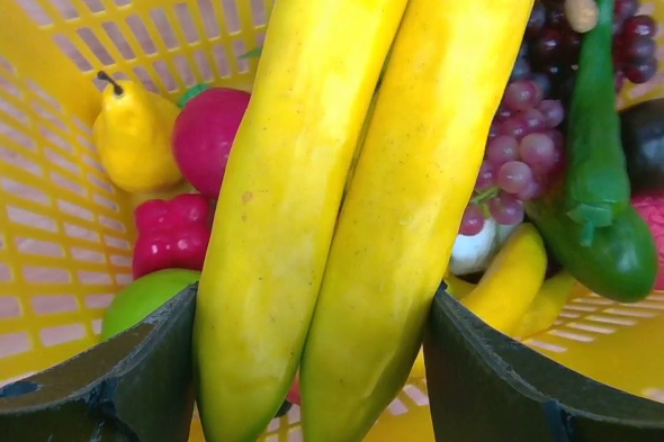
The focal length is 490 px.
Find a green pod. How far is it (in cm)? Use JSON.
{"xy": [601, 190], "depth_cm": 25.3}
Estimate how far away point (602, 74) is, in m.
0.298
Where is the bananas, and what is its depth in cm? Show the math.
Position in the image: (364, 167)
Endpoints: (348, 189), (460, 225)
Apparent span = √((460 − 348)² + (225 − 189)²) = 118 px
Real span ≈ 3.1 cm
Depth = focal length × real span ÷ apparent span = 490 × 3.1 ÷ 118 = 12.9 cm
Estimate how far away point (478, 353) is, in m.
0.095
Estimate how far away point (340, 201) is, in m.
0.124
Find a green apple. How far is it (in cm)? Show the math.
Position in the image: (137, 297)
Endpoints: (102, 324), (185, 268)
Apparent span = √((185 − 102)² + (324 − 268)²) = 100 px
Real span ≈ 5.3 cm
Depth = focal length × real span ÷ apparent span = 490 × 5.3 ÷ 100 = 26.0 cm
